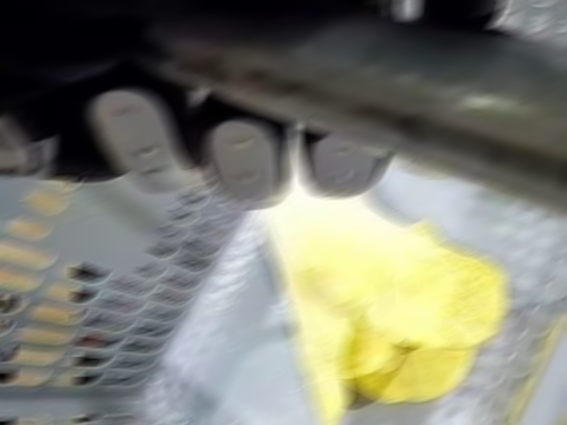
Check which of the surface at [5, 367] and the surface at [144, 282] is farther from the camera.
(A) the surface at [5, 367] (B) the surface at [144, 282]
(B) the surface at [144, 282]
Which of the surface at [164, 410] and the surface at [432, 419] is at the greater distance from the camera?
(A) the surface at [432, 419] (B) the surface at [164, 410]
(B) the surface at [164, 410]
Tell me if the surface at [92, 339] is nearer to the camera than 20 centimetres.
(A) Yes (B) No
(B) No
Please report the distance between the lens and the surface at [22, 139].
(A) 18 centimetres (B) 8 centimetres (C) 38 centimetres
(B) 8 centimetres
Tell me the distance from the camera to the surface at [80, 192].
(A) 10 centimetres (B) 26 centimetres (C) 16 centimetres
(B) 26 centimetres
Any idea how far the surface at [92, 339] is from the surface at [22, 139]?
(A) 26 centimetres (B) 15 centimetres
(A) 26 centimetres
